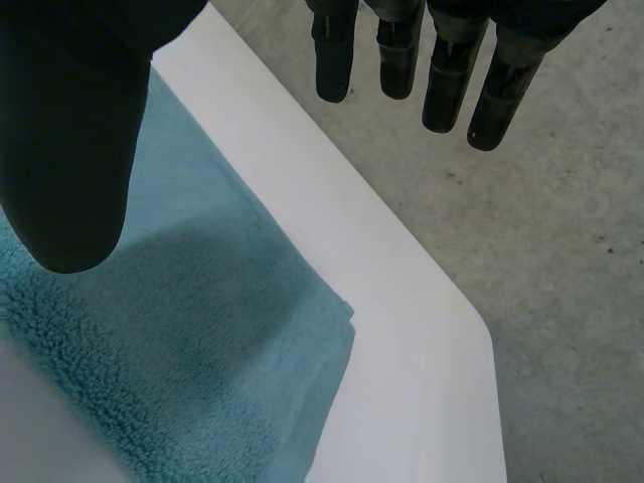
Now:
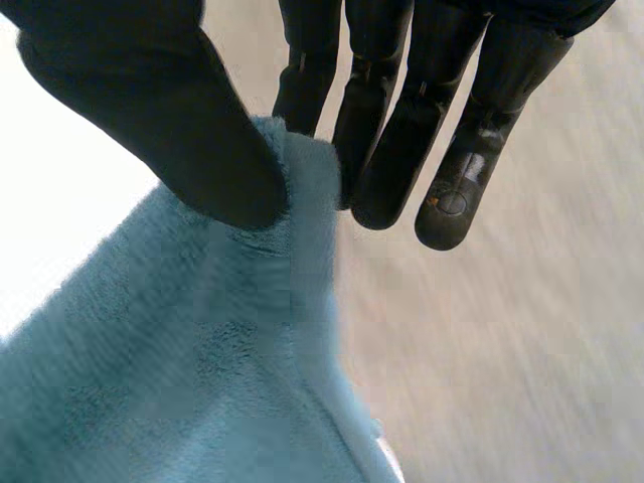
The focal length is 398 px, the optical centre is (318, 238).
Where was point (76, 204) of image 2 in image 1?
[203, 81]
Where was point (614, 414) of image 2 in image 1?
out of view
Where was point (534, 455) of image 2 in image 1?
[607, 297]
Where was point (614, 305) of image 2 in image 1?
out of view
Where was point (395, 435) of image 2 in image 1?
[476, 286]
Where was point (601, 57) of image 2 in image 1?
out of view
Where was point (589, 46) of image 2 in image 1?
out of view
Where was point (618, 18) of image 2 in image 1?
out of view
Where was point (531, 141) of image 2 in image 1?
out of view
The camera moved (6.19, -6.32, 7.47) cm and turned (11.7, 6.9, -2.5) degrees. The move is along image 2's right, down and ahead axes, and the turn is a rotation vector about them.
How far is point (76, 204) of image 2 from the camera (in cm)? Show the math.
Same point in image 1: (203, 81)
Lens distortion: small
Without the rotation = (203, 81) rotated by (-11.7, -6.9, 2.5) degrees = (163, 159)
Shift in x = 163 - 76 = 87 px
Pixels from centre = 163 - 318 = -155 px
Depth = (focal length × move right - pixels from centre × move ahead) / shift = (398 × 6.19 - (-155) × 7.47) / 87 = (2463.62 - (-1157.85)) / 87 = 3621.47 / 87 = 41.6 cm
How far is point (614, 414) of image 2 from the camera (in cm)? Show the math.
Same point in image 1: out of view, so can't triangulate
Depth by eye ≈ 50.0 cm
